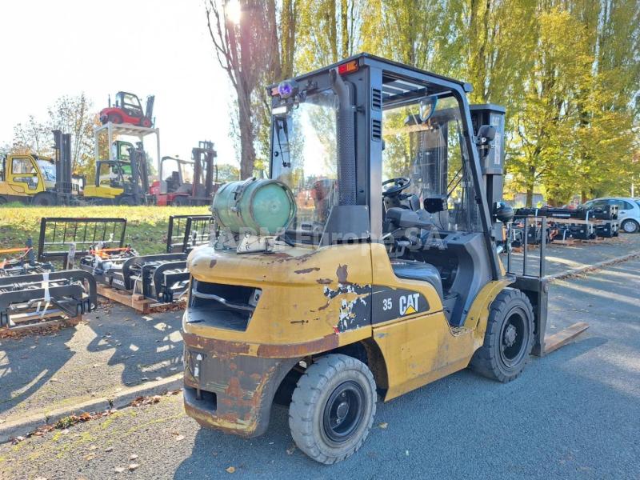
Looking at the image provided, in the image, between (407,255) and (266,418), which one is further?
(407,255)

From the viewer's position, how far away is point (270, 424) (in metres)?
3.80

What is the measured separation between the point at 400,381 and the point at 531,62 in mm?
16070

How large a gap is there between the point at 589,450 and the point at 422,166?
8.94 ft

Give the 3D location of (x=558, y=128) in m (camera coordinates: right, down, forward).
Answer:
(9.32, -4.35, 17.98)

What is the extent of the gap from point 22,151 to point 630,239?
38210mm

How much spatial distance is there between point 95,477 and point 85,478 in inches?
2.7

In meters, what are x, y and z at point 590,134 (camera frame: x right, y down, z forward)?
(10.59, -4.15, 18.03)

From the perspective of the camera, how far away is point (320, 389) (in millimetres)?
3041

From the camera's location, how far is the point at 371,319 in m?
3.28

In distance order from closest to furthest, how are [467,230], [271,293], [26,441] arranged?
[271,293] → [26,441] → [467,230]

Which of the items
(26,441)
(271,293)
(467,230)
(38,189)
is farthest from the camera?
(38,189)

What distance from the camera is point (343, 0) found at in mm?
13609

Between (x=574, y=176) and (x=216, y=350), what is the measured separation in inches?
754

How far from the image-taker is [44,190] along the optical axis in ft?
72.9

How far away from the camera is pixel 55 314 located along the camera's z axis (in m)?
6.18

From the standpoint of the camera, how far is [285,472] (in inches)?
122

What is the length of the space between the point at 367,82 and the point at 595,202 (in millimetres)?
22849

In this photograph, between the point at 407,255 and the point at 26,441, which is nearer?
the point at 26,441

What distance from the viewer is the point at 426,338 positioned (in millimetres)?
3660

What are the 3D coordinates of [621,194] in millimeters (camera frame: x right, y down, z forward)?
(18847, -2828, 28844)

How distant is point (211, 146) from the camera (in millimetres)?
22922
